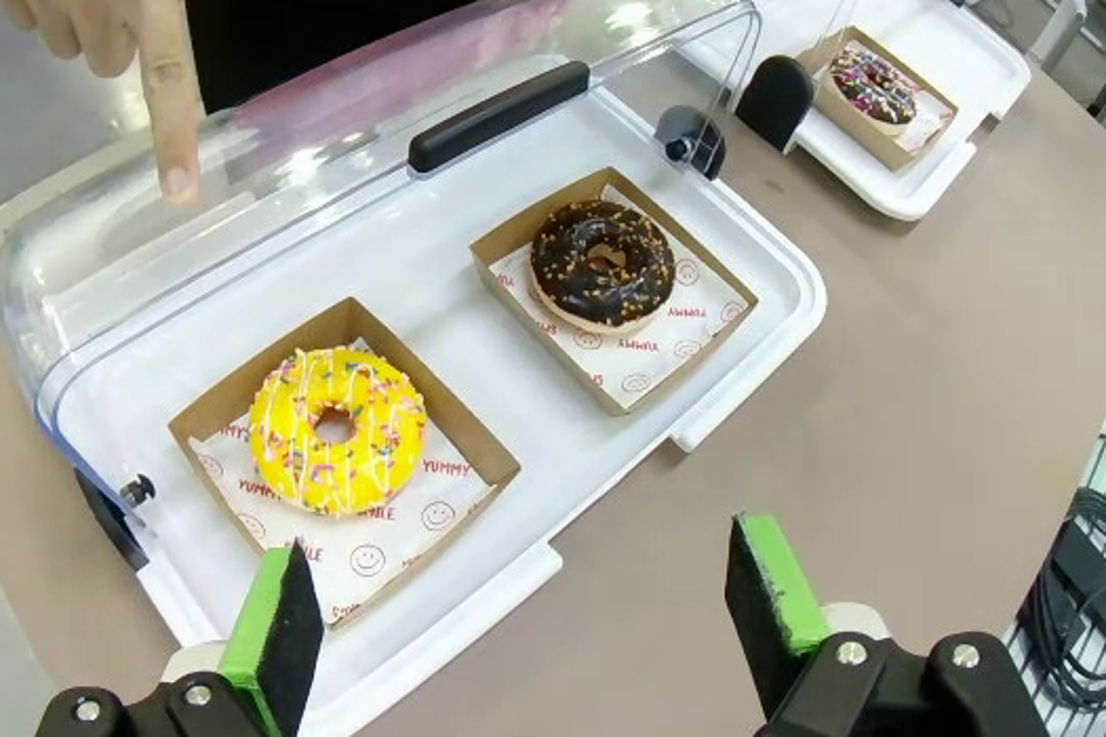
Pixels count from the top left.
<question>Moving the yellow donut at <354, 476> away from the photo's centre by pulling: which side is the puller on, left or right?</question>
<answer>Left.</answer>
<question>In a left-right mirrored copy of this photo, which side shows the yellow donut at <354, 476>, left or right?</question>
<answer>Right.</answer>
